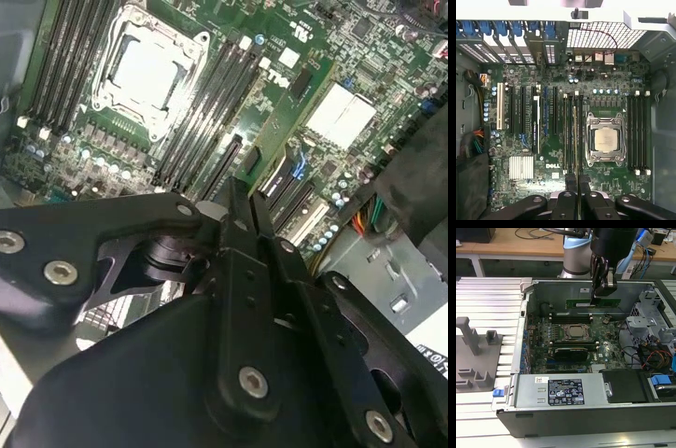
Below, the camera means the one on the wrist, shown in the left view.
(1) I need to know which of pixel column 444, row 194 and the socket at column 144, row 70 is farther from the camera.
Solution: socket at column 144, row 70
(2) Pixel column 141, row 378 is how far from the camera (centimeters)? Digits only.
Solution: 6.2
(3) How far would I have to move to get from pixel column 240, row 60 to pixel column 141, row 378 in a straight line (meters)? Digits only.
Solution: 0.286
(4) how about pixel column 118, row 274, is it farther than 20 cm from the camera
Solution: nope
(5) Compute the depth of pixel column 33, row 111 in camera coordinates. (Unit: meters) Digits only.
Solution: 0.321
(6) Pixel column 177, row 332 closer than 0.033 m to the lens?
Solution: nope
